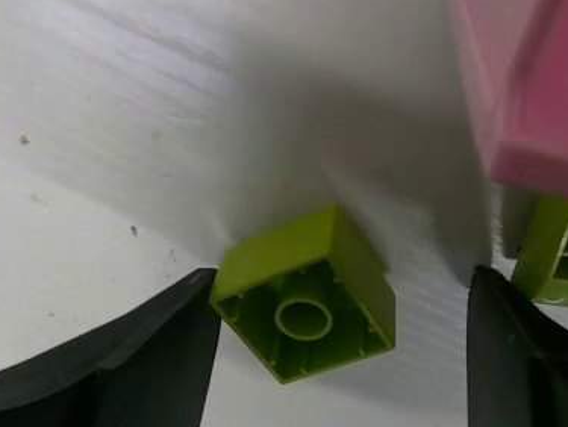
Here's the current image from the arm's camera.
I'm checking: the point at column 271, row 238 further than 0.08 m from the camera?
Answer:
yes
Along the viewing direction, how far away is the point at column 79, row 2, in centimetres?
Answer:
I'd say 12.5 cm.
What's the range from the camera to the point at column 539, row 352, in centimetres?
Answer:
Somewhere near 8.6 cm.
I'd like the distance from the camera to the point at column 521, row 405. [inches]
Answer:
Close to 3.1 in.
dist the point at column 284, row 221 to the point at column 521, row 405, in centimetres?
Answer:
Around 7.9 cm, point to point.
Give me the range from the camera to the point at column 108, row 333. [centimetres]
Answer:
10.8 cm or so.
